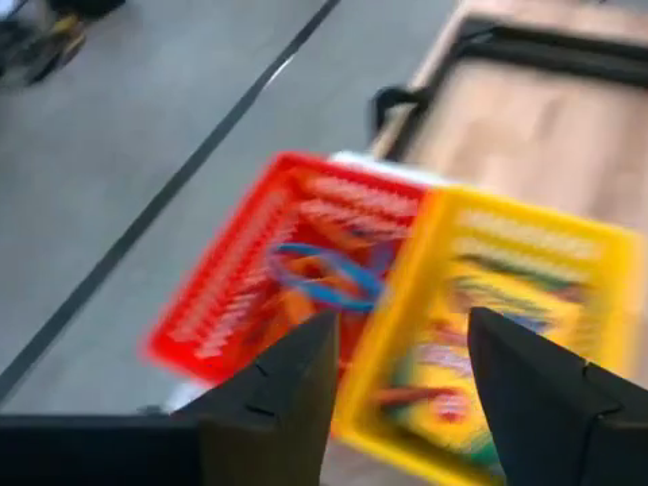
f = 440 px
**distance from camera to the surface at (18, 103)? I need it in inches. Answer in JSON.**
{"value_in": 94.0}

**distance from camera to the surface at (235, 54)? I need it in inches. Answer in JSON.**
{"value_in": 91.3}

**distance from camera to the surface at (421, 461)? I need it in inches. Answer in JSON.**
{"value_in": 7.4}

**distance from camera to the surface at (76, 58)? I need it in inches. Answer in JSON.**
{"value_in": 100.4}

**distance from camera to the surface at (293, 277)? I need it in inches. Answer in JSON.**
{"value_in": 10.9}

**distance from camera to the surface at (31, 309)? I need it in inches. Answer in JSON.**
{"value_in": 63.9}

